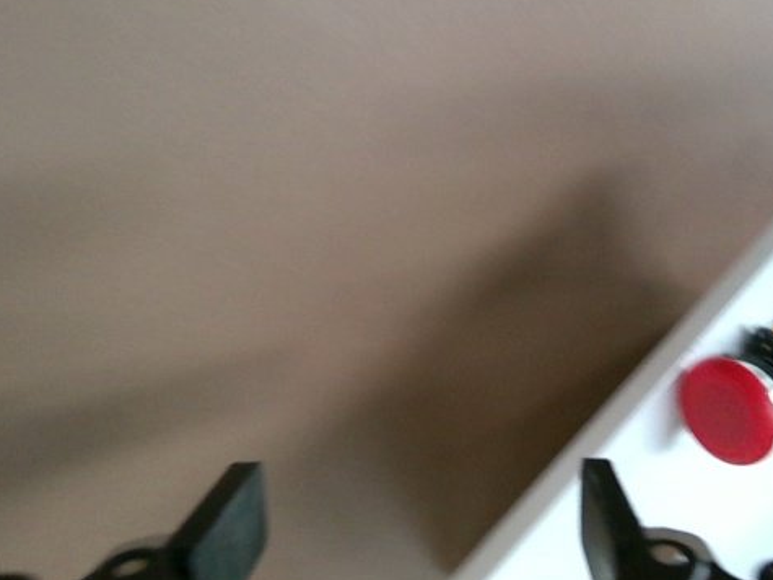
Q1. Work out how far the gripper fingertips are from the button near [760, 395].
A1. 0.161 metres.

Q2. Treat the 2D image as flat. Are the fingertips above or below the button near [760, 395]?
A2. Below.

